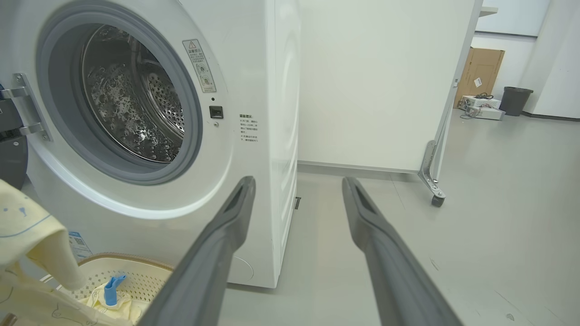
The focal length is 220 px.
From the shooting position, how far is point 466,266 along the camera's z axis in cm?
55.3

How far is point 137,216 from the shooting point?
0.408 meters

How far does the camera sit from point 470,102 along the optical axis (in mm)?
2504

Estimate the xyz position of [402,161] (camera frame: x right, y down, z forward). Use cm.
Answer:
(43.8, -7.5, 86.3)

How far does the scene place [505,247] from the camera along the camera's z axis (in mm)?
605

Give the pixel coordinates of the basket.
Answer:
(136, 266)

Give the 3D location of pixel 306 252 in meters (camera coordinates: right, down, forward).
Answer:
(0.046, 0.188, 0.590)

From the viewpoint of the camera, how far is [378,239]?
71 millimetres

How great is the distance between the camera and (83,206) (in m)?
0.420

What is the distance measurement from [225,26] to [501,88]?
3526 millimetres

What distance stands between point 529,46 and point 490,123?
1333 millimetres

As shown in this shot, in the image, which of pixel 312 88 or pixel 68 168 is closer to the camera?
pixel 68 168

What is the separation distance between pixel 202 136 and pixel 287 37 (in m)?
0.203

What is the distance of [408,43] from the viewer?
68.1cm

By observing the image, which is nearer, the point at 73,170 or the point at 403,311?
the point at 403,311

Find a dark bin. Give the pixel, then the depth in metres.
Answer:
(516,100), 2.375 metres

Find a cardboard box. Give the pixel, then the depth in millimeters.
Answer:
(482, 68), 2456 millimeters

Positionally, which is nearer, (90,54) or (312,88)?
(90,54)

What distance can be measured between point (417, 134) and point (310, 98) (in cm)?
41.2

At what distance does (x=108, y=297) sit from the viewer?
392 mm
